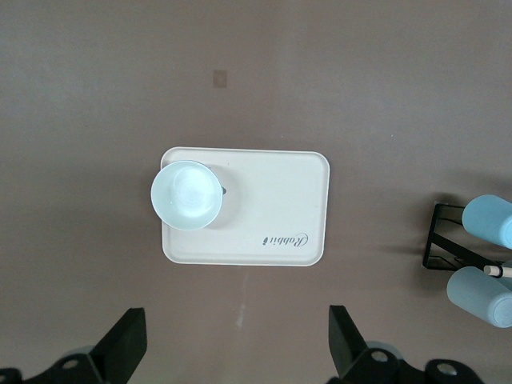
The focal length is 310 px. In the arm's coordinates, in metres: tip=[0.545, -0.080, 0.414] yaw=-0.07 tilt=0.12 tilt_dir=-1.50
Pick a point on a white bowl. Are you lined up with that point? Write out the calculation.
White bowl: pixel (186, 188)
Going straight down, the gripper lands at: (248, 183)
Gap right in the picture: about -0.112 m
Gap up in the picture: about -0.003 m
Picture right, in the arm's axes = (cos(yaw), sin(yaw)) = (cos(-0.07), sin(-0.07)) = (0.998, -0.070)
Picture up, in the arm's axes = (-sin(yaw), cos(yaw)) = (0.070, 0.998)
Move = gap right * picture right + gap up * picture up = -0.112 * (0.998, -0.070) + (-0.003) * (0.070, 0.998) = (-0.112, 0.005) m
Goal = tip + move = (0.545, -0.080) + (-0.112, 0.005) = (0.433, -0.075) m
Length of the move = sqrt((-0.112)^2 + 0.005^2) = 0.112 m
Lined up (within 0.02 m)? 0.112 >= 0.02, so no
